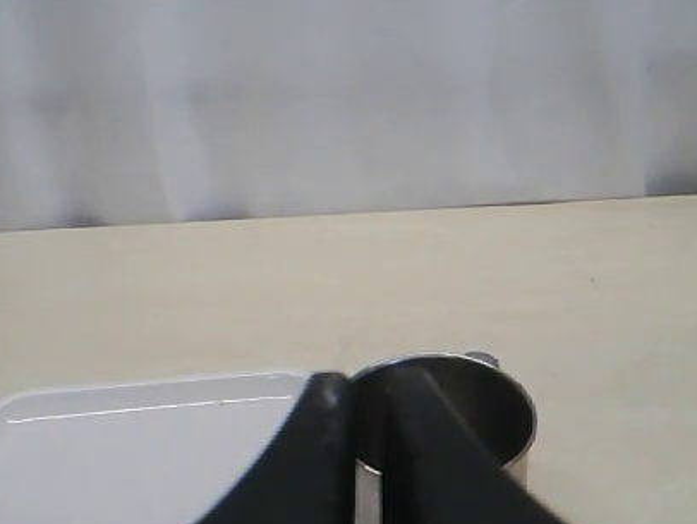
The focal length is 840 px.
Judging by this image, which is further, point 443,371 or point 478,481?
point 443,371

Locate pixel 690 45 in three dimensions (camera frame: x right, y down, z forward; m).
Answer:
(0.277, -0.175, 0.689)

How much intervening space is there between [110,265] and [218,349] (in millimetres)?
166

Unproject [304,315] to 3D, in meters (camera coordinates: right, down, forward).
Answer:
(-0.031, 0.037, 0.592)

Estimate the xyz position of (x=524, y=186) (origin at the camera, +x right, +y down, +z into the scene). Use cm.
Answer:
(15.5, -6.7, 74.5)

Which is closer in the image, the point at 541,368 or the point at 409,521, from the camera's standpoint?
the point at 409,521

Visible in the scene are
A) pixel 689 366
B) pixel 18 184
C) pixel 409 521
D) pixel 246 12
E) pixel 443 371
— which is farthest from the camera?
pixel 18 184

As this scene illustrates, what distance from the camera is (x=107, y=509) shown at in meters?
0.43

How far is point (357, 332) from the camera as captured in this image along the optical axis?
0.57 m

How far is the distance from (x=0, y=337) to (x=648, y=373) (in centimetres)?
42.4

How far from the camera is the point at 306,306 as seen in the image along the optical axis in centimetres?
60.2

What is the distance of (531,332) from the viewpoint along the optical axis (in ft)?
1.84

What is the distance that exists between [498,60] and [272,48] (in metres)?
0.18

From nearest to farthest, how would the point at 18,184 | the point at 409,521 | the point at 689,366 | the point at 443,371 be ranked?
the point at 409,521, the point at 443,371, the point at 689,366, the point at 18,184

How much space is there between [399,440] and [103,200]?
679 mm

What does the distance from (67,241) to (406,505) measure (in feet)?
2.23

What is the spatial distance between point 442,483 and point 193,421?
1.383ft

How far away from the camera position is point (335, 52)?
673 mm

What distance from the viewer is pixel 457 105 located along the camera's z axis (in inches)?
27.67

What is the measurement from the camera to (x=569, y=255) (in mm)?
663

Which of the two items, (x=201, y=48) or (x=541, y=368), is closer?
(x=541, y=368)

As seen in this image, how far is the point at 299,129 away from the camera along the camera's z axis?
70.7 centimetres

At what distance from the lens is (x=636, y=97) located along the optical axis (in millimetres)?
709
